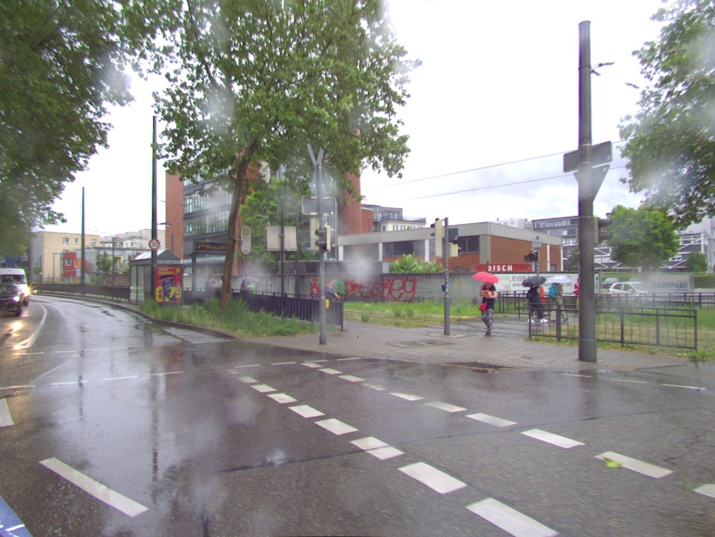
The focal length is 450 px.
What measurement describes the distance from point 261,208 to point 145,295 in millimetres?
23354

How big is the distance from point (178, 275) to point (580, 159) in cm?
1755

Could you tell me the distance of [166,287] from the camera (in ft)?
68.0

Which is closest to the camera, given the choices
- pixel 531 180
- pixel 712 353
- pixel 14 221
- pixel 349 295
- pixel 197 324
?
pixel 712 353

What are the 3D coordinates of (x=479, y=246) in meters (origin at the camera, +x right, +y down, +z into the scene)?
(8.96, -1.55, 33.43)

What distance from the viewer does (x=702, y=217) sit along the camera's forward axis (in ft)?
77.1

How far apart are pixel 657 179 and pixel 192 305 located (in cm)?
2170

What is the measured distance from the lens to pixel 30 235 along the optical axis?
101ft

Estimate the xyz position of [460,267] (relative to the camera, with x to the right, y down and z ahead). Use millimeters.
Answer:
(6158, -36, 27043)

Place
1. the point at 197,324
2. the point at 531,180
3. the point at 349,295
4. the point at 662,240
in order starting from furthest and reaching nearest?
the point at 662,240
the point at 349,295
the point at 531,180
the point at 197,324

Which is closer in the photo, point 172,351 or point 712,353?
point 712,353

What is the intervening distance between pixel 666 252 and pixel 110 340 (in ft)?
168

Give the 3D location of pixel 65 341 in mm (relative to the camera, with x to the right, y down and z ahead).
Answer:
(-8122, 1961, 11937)

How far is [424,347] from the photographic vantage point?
36.1 ft

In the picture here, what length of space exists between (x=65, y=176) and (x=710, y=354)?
20650mm

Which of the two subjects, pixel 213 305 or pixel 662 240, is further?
pixel 662 240

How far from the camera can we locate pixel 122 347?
416 inches

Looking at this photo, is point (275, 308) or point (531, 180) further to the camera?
point (531, 180)

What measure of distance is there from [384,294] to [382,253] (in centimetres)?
796

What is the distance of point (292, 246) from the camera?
16.6 m

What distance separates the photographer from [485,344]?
11.6 meters

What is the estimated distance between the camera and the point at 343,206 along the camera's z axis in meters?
13.2

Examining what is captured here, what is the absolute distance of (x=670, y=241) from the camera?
154 feet
